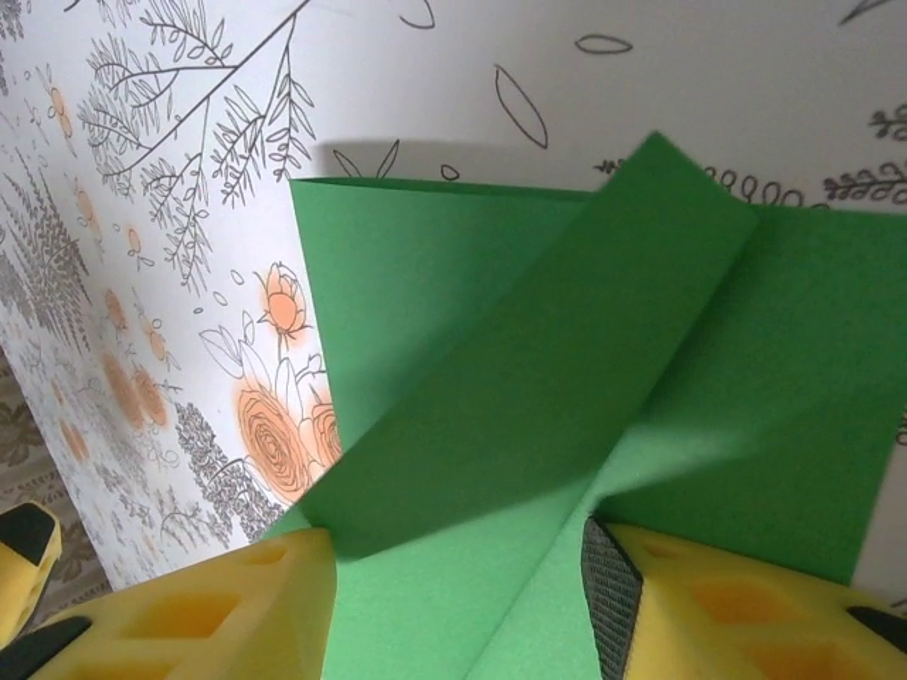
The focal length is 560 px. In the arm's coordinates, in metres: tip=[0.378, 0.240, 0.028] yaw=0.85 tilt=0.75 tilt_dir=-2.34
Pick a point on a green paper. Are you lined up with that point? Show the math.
Green paper: pixel (445, 506)
Going straight down, the gripper lands at: (464, 550)
Error right in the image ≈ -0.002 m
Error up in the image ≈ 0.010 m
Image right, in the arm's axes = (cos(yaw), sin(yaw)) = (cos(0.85), sin(0.85)) = (0.660, 0.751)
Image up, in the arm's axes = (-sin(yaw), cos(yaw)) = (-0.751, 0.660)
Move = error right × image right + error up × image up = -0.002 × (0.660, 0.751) + 0.010 × (-0.751, 0.660) = (-0.009, 0.005) m
Target = tip + move = (0.378, 0.240) + (-0.009, 0.005) = (0.369, 0.245) m
Length of the move = √((-0.009)² + 0.005²) = 0.010 m
Lined up (within 0.02 m)? 0.010 < 0.02, so yes
